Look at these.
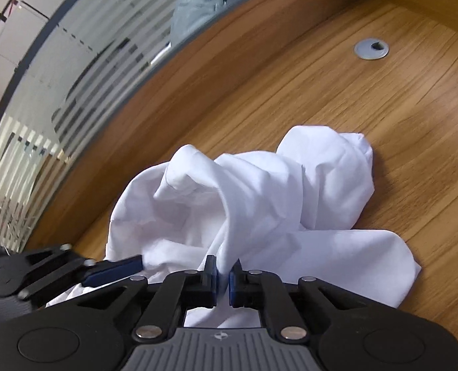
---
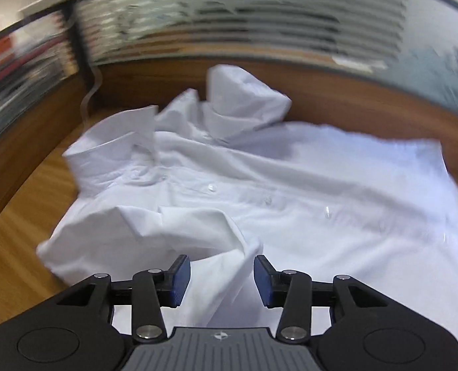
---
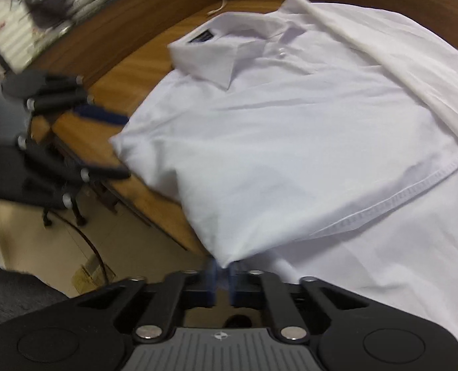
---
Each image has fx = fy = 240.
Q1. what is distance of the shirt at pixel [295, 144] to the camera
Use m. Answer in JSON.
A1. {"answer_m": 0.203}

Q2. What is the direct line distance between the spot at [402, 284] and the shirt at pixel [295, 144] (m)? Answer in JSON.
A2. {"answer_m": 0.143}

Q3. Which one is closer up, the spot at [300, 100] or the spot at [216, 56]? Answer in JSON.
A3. {"answer": "spot at [300, 100]"}

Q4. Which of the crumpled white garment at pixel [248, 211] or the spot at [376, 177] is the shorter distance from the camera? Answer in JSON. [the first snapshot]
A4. {"answer": "crumpled white garment at pixel [248, 211]"}

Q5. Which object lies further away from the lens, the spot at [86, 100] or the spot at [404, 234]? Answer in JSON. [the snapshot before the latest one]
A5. {"answer": "spot at [86, 100]"}

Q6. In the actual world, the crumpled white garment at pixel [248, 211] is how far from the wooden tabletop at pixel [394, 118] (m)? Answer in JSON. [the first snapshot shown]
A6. {"answer_m": 0.231}

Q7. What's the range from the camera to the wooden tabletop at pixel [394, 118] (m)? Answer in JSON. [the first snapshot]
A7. {"answer_m": 0.234}

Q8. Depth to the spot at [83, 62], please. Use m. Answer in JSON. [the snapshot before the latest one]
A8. {"answer_m": 0.495}

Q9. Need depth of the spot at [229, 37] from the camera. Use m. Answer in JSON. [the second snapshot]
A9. {"answer_m": 0.418}

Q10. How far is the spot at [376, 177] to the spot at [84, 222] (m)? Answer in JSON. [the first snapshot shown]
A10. {"answer_m": 0.608}

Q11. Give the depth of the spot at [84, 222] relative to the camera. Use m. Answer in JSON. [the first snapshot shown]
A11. {"answer_m": 0.536}

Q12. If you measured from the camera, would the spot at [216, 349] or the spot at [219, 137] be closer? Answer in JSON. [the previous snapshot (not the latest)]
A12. {"answer": "spot at [216, 349]"}

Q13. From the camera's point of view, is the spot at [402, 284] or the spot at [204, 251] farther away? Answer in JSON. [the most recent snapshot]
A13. {"answer": "spot at [204, 251]"}

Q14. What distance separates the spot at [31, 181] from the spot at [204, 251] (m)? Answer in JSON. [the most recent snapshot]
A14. {"answer_m": 0.140}

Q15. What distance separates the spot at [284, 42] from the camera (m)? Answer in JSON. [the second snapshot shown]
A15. {"answer_m": 0.397}

